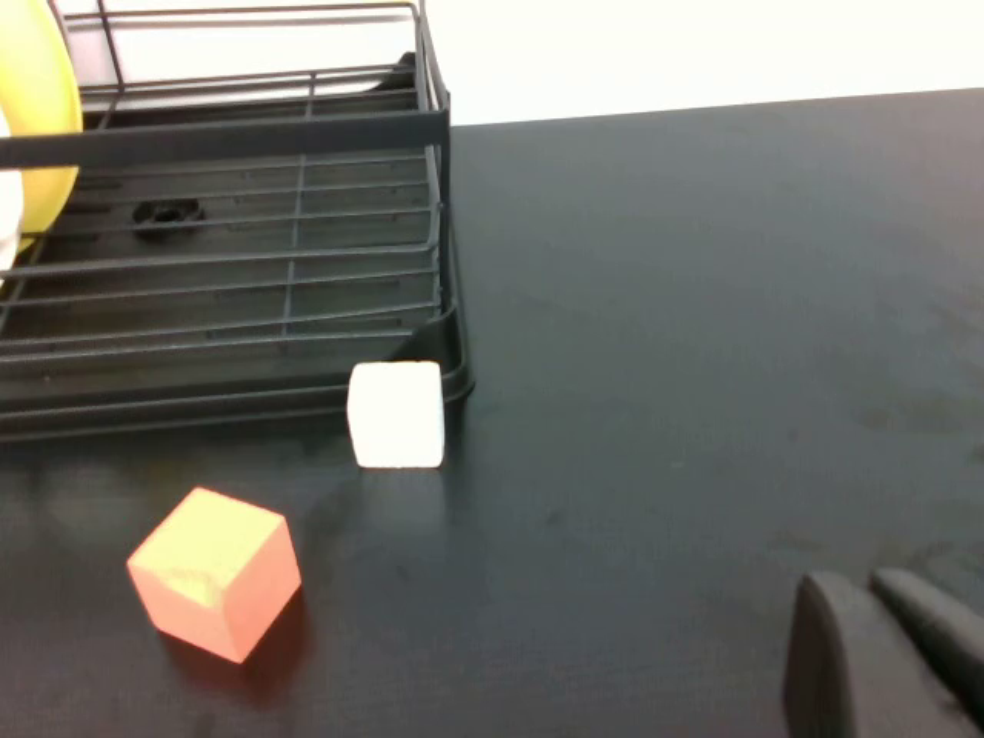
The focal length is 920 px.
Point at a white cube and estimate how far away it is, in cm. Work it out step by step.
Pixel: (394, 395)
Edge pixels: (395, 362), (395, 468)
Size in pixels = 468 − 362 = 106 px
Real size ≈ 3.8 cm
Distance from the camera = focal length × real size ÷ size in pixels = 920 × 3.8 ÷ 106 = 33.0 cm
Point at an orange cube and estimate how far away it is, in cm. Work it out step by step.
Pixel: (212, 572)
Edge pixels: (169, 633), (260, 509)
Size in pixels = √((260 − 169)² + (633 − 509)²) = 154 px
Real size ≈ 4.4 cm
Distance from the camera = focal length × real size ÷ size in pixels = 920 × 4.4 ÷ 154 = 26.3 cm
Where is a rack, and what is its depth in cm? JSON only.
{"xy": [251, 245], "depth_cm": 42.0}
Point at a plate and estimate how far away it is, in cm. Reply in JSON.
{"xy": [39, 88], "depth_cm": 37.1}
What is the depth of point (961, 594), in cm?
29.8
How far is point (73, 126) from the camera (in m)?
0.38
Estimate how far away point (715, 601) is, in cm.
29.2
